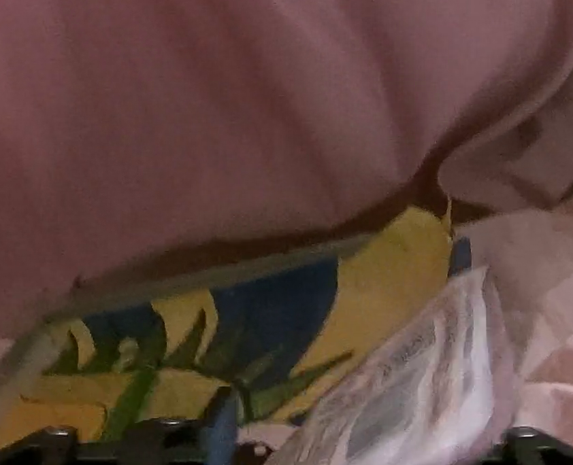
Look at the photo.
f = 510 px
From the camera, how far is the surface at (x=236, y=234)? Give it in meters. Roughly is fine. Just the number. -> 0.42
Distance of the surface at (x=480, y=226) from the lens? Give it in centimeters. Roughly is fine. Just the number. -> 31
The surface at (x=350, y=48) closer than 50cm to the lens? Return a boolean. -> true
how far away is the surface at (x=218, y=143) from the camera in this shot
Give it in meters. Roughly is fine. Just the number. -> 0.42
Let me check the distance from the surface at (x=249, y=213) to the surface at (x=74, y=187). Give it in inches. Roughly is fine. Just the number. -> 9
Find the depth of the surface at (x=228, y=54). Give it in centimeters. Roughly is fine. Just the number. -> 37
